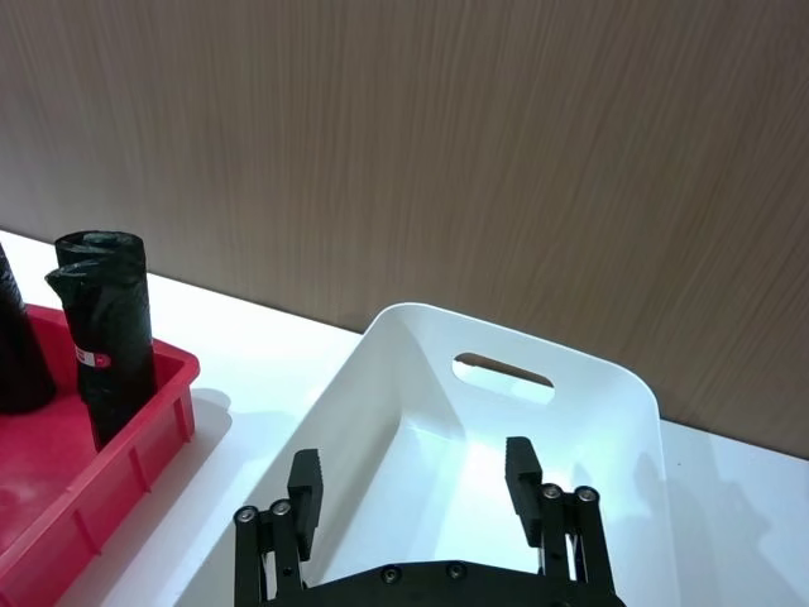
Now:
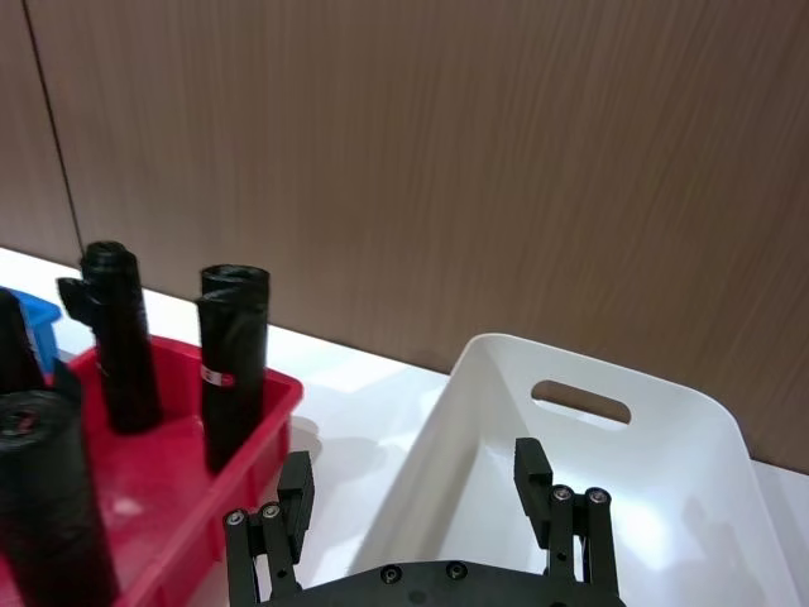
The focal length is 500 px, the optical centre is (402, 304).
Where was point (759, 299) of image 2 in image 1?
[700, 263]
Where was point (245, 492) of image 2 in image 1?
[132, 479]
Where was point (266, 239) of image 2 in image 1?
[178, 193]
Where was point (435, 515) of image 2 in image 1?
[342, 496]
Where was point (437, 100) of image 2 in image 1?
[348, 33]
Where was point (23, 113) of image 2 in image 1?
out of view
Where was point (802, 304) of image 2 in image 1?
[744, 269]
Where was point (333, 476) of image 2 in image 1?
[243, 453]
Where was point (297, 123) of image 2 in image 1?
[196, 60]
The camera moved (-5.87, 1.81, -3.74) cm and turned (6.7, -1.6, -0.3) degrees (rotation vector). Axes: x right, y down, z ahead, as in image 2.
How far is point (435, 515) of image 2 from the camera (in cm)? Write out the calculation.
In image 1: (342, 496)
Lens distortion: small
Corrected for the turn = (342, 496) rotated by (-6.7, 1.6, 0.3) degrees = (352, 566)
Shift in x = 352 - 435 = -83 px
Pixels from centre = 352 - 402 = -50 px
Depth = (focal length * move right - pixels from centre * move ahead) / shift = (500 * (-5.87) - (-50) * (-3.74)) / (-83) = (-2935 - 187) / (-83) = -3122 / (-83) = 37.6 cm
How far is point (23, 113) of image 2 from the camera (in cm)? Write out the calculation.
In image 1: out of view, so can't triangulate
Depth by eye ≈ 55.7 cm
